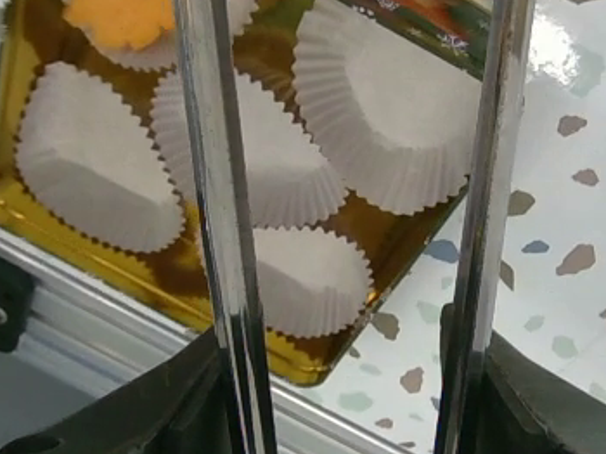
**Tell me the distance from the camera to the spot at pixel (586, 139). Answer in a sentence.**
The spot at pixel (586, 139) sits 0.26 m from the camera.

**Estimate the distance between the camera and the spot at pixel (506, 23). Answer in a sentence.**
In this image, the depth of the spot at pixel (506, 23) is roughly 0.09 m.

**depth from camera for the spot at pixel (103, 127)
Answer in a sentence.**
From where the picture was taken, the spot at pixel (103, 127) is about 0.30 m away.

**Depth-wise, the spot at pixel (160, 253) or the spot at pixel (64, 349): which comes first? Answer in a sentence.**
Of the two, the spot at pixel (160, 253) and the spot at pixel (64, 349), the one nearest the camera is the spot at pixel (160, 253).

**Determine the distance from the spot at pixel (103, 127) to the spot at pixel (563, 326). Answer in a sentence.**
The distance of the spot at pixel (103, 127) from the spot at pixel (563, 326) is about 0.23 m.

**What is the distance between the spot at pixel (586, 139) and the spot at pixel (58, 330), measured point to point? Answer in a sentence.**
The spot at pixel (586, 139) and the spot at pixel (58, 330) are 0.32 m apart.

